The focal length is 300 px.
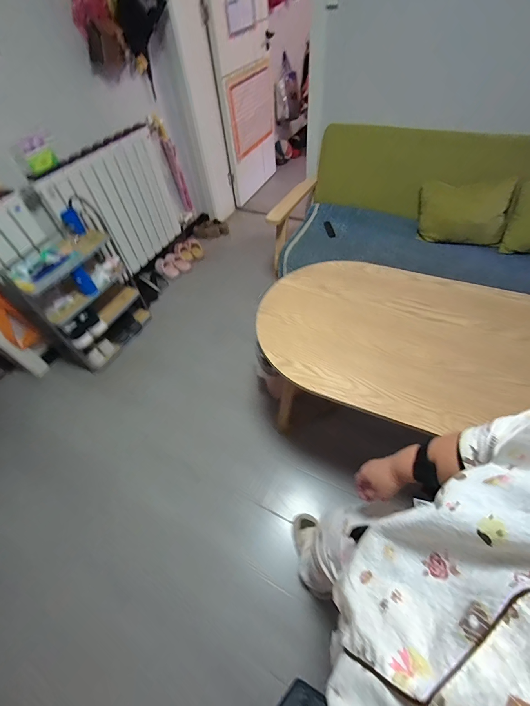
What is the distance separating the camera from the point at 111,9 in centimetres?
141.9

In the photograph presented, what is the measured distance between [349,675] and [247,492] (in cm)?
105.3

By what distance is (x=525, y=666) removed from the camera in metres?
0.141

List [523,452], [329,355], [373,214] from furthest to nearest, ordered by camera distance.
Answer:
[373,214], [329,355], [523,452]

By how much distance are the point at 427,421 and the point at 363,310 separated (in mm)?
411

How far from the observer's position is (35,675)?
36.90 inches

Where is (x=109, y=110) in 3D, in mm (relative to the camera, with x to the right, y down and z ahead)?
(-933, -1461, 1776)

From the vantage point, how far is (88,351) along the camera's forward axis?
160.8cm

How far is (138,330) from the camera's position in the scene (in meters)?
1.853

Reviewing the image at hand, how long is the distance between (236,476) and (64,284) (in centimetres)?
119.6

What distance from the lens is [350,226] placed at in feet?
5.440

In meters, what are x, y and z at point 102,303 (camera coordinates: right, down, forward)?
(-0.903, -0.275, 1.637)

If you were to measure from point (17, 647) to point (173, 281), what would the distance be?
6.395 feet

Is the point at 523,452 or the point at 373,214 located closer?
the point at 523,452

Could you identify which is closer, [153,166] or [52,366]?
[52,366]

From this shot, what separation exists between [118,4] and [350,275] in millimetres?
1818

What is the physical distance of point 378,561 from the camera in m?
0.272

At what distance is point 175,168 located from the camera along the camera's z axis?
2.119 metres

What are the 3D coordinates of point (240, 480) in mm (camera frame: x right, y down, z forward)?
(-101, 533, 1238)

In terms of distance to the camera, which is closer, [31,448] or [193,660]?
[193,660]

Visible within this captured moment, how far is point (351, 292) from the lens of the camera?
1036mm

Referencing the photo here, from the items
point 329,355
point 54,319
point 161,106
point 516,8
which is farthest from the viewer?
point 161,106

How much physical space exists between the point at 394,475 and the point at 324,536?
0.970ft
